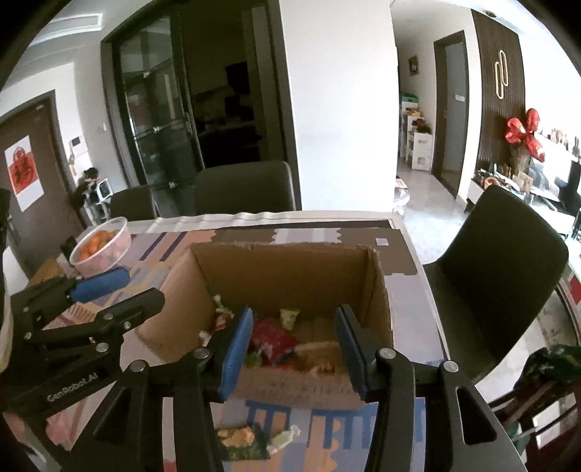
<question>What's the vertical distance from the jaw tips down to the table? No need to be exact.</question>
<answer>about 19 centimetres</answer>
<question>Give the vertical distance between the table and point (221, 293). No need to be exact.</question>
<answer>about 6 centimetres</answer>
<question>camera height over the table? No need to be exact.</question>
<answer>about 30 centimetres</answer>
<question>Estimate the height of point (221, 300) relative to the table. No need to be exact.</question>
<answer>about 4 centimetres</answer>
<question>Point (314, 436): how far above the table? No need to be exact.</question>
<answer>about 0 centimetres</answer>
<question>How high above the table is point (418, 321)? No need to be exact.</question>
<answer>about 0 centimetres</answer>
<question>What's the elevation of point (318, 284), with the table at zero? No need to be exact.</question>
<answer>about 9 centimetres</answer>
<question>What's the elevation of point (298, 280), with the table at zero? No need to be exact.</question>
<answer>about 10 centimetres</answer>
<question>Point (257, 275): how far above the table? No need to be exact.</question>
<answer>about 10 centimetres</answer>
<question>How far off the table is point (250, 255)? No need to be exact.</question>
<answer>about 14 centimetres</answer>
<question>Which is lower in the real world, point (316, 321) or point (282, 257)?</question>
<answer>point (316, 321)</answer>
